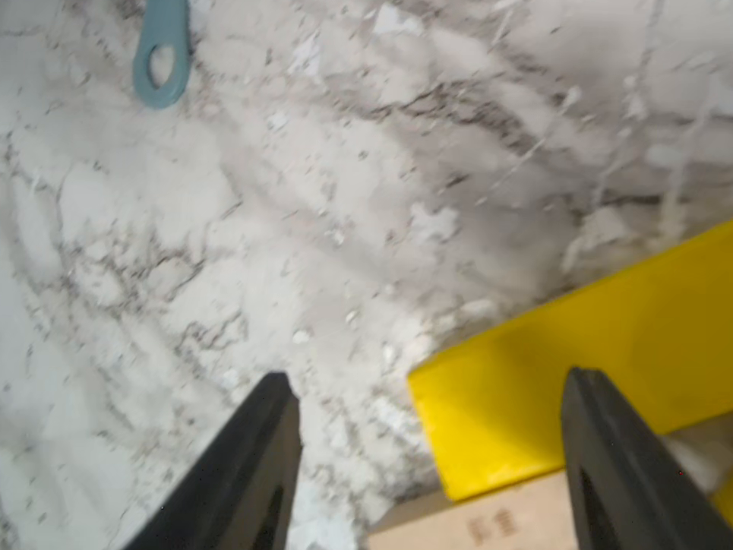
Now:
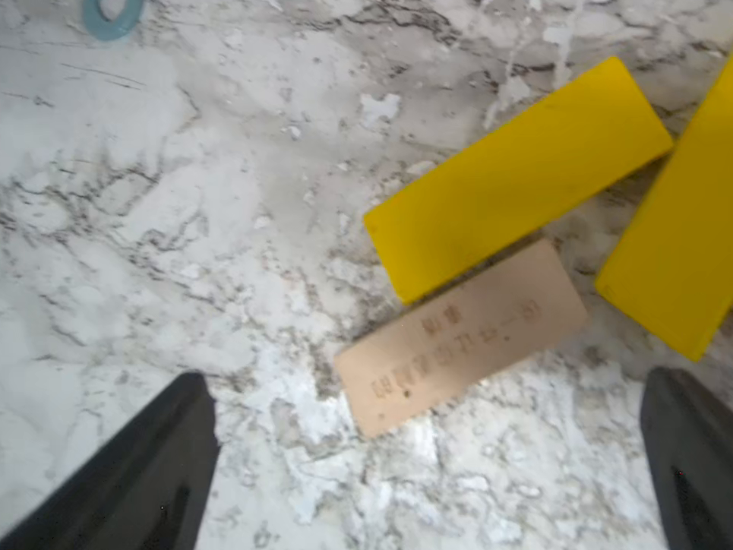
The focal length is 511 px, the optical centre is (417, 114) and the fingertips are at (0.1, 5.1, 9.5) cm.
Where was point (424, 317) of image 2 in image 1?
[472, 517]
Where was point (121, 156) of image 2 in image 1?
[168, 237]
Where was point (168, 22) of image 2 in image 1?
[212, 93]
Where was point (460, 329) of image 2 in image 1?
[515, 543]
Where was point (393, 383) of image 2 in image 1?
out of view
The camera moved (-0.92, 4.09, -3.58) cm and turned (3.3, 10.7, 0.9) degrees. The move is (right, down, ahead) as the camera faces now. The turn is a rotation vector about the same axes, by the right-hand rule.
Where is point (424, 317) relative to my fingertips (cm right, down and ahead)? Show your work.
In image 1: (472, 517)
Lens distortion: small
With the camera's turn undone = (472, 517) rotated by (-3.3, -10.7, -0.9) degrees = (383, 565)
Shift in y = 565 - 317 = 248 px
Pixels from centre = 565 - 114 = 451 px
Depth = (focal length * move down - pixels from centre * move ahead) / shift = (511 * 4.09 - 451 * (-3.58)) / 248 = (2089.99 - (-1614.58)) / 248 = 3704.57 / 248 = 14.9 cm
Right of the camera: about 0.2 cm
Down from the camera: about 5.5 cm
Offset = (right, down, depth) - fingertips = (0.2, 5.5, 14.9) - (0.1, 5.1, 9.5) = (0.1, 0.4, 5.4) cm
Between the fingers? no
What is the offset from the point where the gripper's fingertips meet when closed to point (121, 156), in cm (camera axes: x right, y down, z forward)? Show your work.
In image 1: (168, 237)
Lens distortion: small
With the camera's turn undone = (168, 237) rotated by (-3.3, -10.7, -0.9) degrees = (33, 291)
Shift in y = 291 - 156 = 135 px
Pixels from centre = 291 - 114 = 177 px
Depth = (focal length * move down - pixels from centre * move ahead) / shift = (511 * 4.09 - 177 * (-3.58)) / 135 = (2089.99 - (-633.66)) / 135 = 2723.65 / 135 = 20.2 cm
Right of the camera = (x - centre x) * depth / focal length = (121 - 417) * 20.2 / 511 = -11.7 cm
Down from the camera = (y - centre y) * depth / focal length = (156 - 114) * 20.2 / 511 = 1.7 cm
Offset = (right, down, depth) - fingertips = (-11.7, 1.7, 20.2) - (0.1, 5.1, 9.5) = (-11.8, -3.4, 10.7) cm
Between the fingers? no
